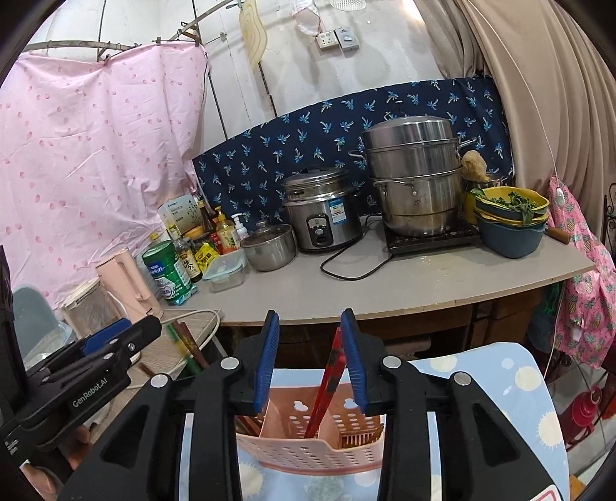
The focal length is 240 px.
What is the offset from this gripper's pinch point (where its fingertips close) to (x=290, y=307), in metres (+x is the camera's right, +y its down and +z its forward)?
(-0.049, 0.082, 0.444)

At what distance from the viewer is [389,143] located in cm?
52.7

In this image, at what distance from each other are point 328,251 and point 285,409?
23.59 inches

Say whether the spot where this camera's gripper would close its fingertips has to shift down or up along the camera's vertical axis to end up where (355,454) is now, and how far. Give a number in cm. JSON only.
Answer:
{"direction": "down", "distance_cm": 17.6}

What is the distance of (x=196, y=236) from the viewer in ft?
3.094

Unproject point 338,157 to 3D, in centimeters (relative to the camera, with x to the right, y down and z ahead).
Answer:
(11.7, -41.1, 90.4)

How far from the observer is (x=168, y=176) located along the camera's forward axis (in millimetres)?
901

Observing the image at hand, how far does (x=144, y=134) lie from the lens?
723 millimetres

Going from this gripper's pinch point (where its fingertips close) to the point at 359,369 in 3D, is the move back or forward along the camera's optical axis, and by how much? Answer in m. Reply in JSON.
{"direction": "back", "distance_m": 0.048}

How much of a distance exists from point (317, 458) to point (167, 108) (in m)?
1.257

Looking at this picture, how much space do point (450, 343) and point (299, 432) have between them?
2.265 ft

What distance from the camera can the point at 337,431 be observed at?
26.5cm

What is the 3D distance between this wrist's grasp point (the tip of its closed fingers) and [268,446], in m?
0.177

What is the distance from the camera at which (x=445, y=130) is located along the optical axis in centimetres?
47.0

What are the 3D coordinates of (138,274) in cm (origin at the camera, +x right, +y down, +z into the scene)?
(-46.7, 4.3, 52.6)

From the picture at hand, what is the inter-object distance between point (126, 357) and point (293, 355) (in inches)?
28.01

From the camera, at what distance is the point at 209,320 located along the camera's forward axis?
558 millimetres

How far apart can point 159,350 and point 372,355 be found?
59.0 centimetres

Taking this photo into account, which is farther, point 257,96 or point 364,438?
point 257,96

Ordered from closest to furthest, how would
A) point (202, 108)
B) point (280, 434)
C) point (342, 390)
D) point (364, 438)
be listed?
point (342, 390) < point (280, 434) < point (364, 438) < point (202, 108)

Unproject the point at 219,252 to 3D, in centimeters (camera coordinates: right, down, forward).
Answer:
(-38.0, -2.8, 95.8)

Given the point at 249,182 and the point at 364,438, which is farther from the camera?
the point at 249,182

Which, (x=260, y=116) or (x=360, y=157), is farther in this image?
(x=260, y=116)

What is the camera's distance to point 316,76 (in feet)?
2.780

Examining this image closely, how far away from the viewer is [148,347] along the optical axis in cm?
49.3

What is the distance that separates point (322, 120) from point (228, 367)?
96.9cm

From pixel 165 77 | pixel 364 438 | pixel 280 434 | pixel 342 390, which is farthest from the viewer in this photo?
pixel 165 77
